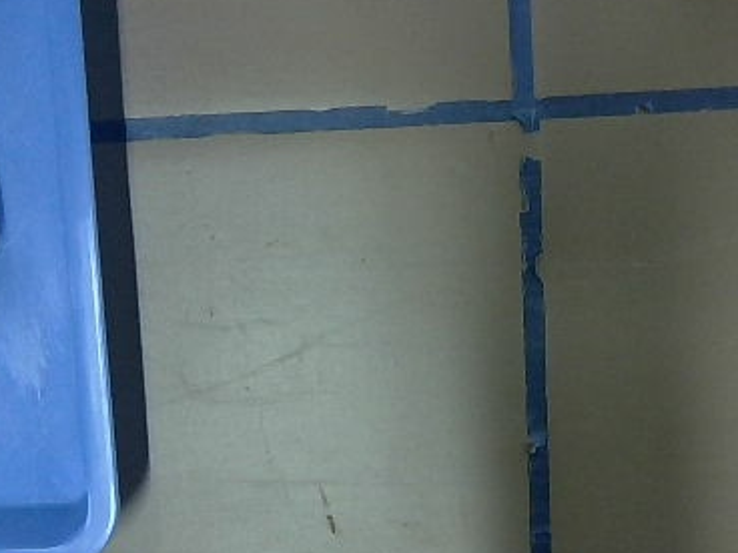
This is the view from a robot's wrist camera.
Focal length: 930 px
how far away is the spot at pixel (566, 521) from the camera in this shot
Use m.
0.444
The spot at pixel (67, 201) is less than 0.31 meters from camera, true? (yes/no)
no
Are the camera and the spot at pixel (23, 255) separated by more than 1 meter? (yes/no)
no
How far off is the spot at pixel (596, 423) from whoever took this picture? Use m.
0.436
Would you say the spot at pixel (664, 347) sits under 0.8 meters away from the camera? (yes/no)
yes
